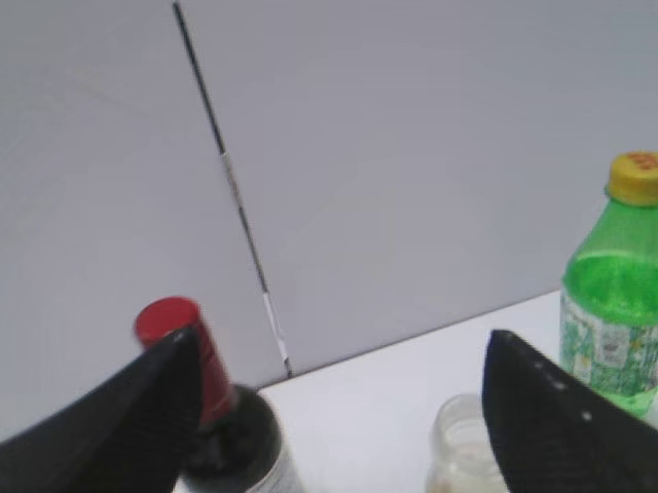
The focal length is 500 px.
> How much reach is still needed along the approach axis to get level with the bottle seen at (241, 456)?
8.8 cm
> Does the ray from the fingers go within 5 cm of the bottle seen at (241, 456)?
No
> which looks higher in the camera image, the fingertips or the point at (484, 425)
The fingertips
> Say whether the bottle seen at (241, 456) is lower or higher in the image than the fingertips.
Lower
